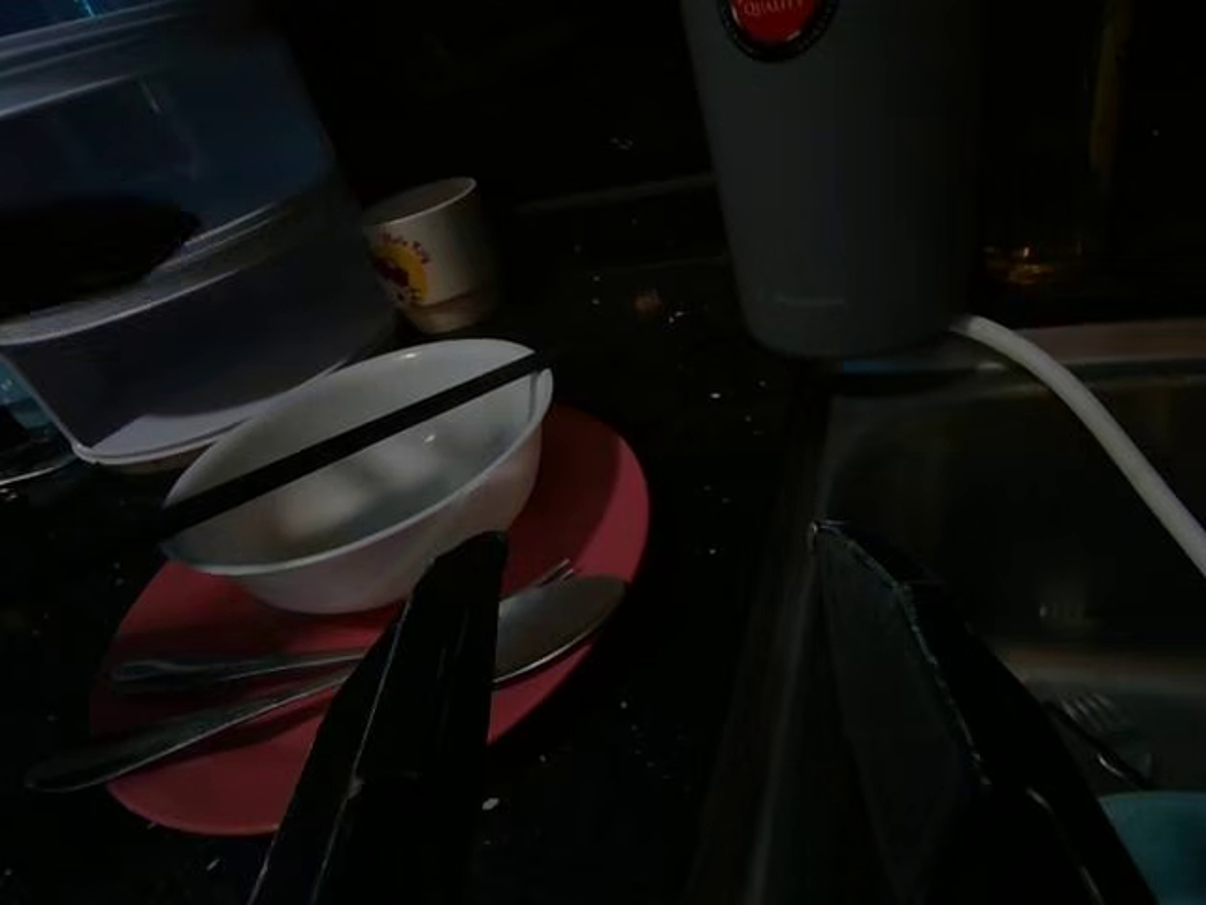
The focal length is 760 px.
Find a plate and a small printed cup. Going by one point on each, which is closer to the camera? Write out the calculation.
Plate: pixel (228, 787), depth ≈ 22.1 cm
Small printed cup: pixel (428, 240), depth ≈ 46.4 cm
Comparison: 22.1 < 46.4
Closer: plate
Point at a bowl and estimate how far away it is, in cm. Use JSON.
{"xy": [434, 472], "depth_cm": 33.3}
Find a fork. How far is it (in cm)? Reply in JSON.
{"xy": [1090, 715], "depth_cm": 38.0}
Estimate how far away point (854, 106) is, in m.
0.283
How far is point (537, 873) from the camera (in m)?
0.186
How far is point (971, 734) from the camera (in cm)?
6.9
